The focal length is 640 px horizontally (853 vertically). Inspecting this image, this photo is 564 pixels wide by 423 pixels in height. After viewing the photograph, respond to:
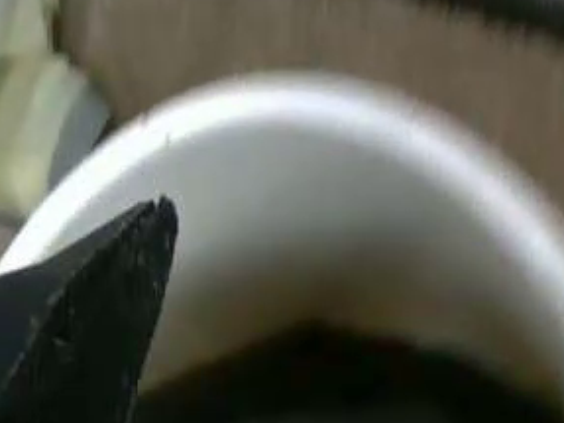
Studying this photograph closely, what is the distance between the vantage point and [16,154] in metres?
0.542

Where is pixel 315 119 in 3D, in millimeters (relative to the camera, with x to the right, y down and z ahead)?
(11, -22, 200)

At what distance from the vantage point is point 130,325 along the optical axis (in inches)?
4.25

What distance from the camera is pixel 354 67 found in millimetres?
493

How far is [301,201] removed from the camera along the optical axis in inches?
9.42

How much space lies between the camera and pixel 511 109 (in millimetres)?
440

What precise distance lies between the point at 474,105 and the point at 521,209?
29.3cm

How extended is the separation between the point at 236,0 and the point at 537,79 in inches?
9.95

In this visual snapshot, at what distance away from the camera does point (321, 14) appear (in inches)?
20.16

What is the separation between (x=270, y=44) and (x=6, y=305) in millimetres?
451

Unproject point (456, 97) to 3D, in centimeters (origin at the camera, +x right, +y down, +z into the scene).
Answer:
(12.9, -6.3, 45.7)

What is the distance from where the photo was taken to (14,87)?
55.7 centimetres

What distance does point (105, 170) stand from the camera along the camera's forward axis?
0.743 ft

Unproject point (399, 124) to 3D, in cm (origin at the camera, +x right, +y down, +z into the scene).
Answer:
(3.6, -2.0, 19.0)

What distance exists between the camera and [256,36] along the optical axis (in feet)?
1.751
